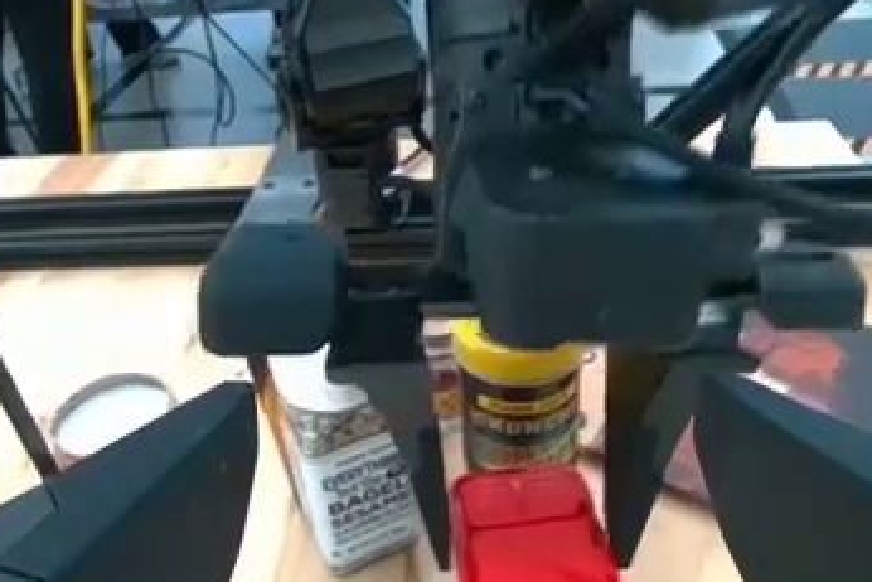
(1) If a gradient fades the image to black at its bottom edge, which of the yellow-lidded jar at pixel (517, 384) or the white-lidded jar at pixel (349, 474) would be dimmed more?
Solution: the white-lidded jar
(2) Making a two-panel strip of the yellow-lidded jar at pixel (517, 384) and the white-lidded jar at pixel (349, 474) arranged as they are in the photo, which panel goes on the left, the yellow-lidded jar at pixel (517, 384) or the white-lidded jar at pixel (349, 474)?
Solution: the white-lidded jar
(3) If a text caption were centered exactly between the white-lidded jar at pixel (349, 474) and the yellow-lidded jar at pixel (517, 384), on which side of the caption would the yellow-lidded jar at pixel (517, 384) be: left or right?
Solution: right
